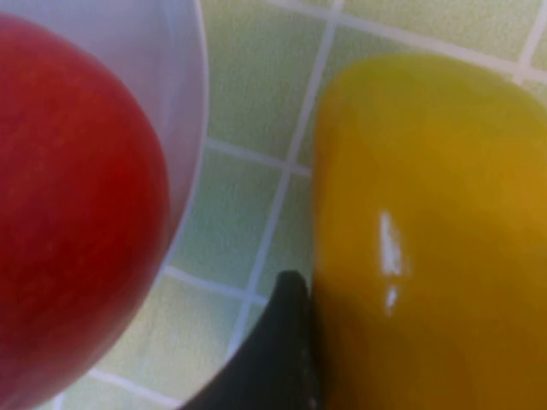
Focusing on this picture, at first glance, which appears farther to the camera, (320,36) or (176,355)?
(176,355)

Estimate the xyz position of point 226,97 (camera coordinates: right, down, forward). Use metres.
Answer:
(-0.013, -0.034, 0.151)

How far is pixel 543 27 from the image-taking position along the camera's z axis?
0.135 meters

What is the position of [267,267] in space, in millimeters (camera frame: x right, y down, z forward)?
(-1, 16, 156)

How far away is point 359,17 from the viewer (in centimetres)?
14.2

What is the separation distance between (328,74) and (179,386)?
0.106m

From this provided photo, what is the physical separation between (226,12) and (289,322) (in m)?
0.095

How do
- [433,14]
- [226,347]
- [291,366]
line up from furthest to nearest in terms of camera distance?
[226,347]
[433,14]
[291,366]

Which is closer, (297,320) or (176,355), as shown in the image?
(297,320)

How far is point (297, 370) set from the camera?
0.075 m

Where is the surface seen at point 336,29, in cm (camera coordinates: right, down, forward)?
(1.8, -5.1, 14.2)

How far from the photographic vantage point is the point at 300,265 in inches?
6.05

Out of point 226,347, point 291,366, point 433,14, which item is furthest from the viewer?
point 226,347

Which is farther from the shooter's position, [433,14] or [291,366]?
[433,14]

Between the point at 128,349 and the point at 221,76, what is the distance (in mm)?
90

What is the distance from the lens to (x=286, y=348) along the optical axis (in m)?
0.080

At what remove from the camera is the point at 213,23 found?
0.147 metres

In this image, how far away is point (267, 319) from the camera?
0.090m

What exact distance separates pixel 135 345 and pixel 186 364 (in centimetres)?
1.8

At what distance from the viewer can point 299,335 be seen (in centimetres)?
8.6

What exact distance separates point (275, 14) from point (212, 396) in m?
0.111

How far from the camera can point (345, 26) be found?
0.466ft

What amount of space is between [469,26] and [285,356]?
10.6cm
